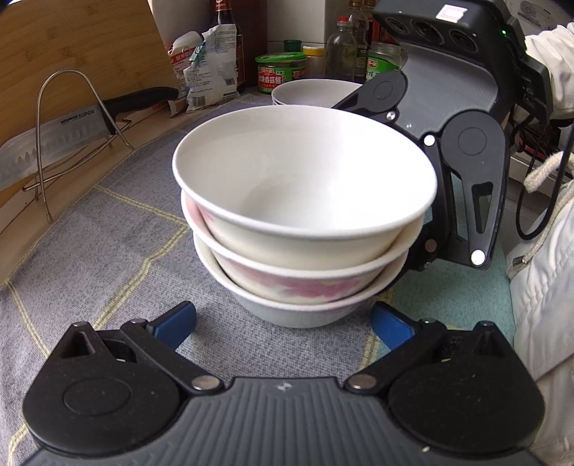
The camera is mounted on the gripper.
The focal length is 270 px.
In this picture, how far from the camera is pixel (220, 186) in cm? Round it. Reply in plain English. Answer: The camera's distance to pixel (220, 186) comes out to 14 centimeters.
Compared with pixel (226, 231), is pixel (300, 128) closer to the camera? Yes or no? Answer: No.
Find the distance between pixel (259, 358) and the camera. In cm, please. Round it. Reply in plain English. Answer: From where the picture was taken, pixel (259, 358) is about 13 centimeters away.
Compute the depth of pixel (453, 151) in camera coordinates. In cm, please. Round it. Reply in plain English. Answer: Seen from the camera, pixel (453, 151) lies at a depth of 12 centimeters.
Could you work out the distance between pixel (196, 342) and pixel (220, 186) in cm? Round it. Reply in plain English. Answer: The Euclidean distance from pixel (196, 342) to pixel (220, 186) measures 9 centimeters.
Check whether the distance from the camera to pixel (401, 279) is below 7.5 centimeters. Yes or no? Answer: No.
